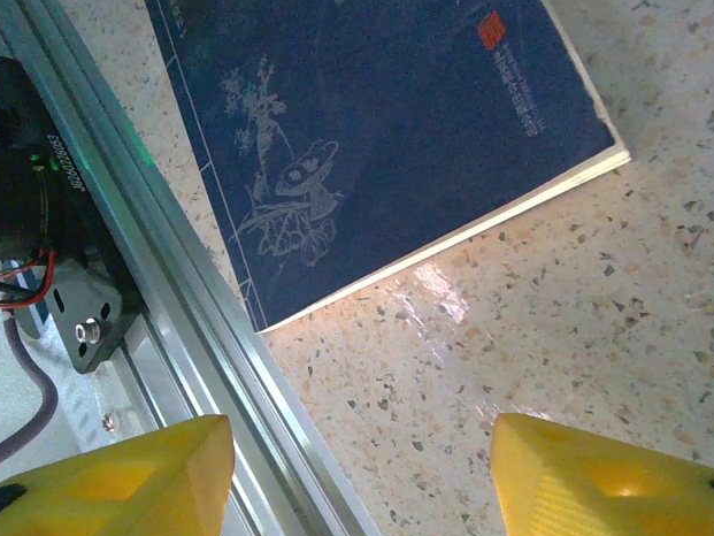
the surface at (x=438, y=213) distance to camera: 11.5 cm
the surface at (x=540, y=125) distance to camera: 9.6 cm
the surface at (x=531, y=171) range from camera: 9.8 cm
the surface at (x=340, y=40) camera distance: 13.1 cm
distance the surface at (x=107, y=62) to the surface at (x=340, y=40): 16.0 cm
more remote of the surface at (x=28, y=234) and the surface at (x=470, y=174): the surface at (x=28, y=234)
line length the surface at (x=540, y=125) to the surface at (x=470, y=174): 1.9 cm
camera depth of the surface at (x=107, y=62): 22.7 cm
